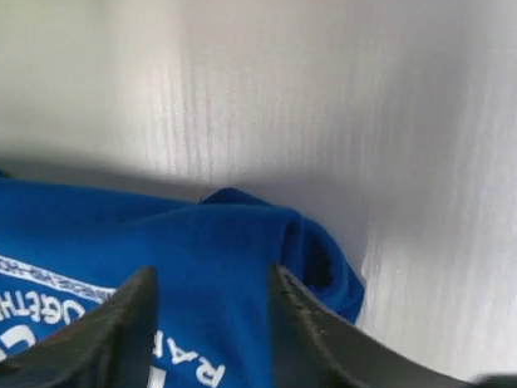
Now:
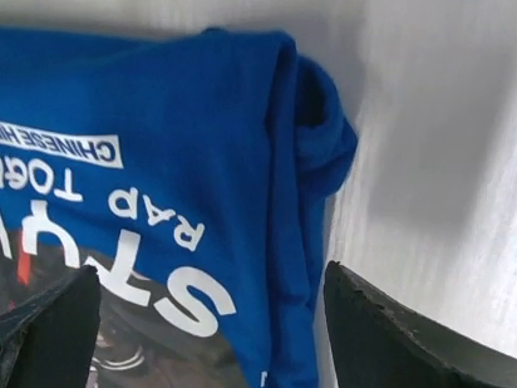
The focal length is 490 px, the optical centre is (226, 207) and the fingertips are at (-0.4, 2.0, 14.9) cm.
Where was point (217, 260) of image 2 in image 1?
out of view
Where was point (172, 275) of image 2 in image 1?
out of view
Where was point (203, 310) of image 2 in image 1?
out of view
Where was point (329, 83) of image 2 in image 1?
[333, 247]
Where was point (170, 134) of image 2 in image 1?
[191, 288]
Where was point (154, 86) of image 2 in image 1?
[173, 251]
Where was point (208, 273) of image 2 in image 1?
out of view
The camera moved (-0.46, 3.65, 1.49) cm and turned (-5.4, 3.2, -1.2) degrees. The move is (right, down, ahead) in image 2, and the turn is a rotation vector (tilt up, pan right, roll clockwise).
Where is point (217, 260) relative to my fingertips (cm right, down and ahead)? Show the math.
Same point in image 1: out of view, so can't triangulate
Depth ≈ 16.9 cm
Right of the camera = (x - centre x) · depth / focal length = (217 - 226) · 16.9 / 490 = -0.3 cm
Down from the camera = (y - centre y) · depth / focal length = (260 - 207) · 16.9 / 490 = 1.8 cm
From the fingertips = (right, down, depth) - fingertips = (-0.3, 1.8, 16.9) - (-0.4, 2.0, 14.9) = (0.1, -0.2, 2.0) cm
Would the fingertips close on that exact spot? maybe
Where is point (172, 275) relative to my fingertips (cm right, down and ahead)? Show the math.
Same point in image 1: out of view, so can't triangulate
Depth ≈ 17.8 cm
Right of the camera = (x - centre x) · depth / focal length = (172 - 226) · 17.8 / 490 = -2.0 cm
Down from the camera = (y - centre y) · depth / focal length = (275 - 207) · 17.8 / 490 = 2.5 cm
From the fingertips = (right, down, depth) - fingertips = (-2.0, 2.5, 17.8) - (-0.4, 2.0, 14.9) = (-1.6, 0.5, 2.9) cm
Would the fingertips close on that exact spot? no
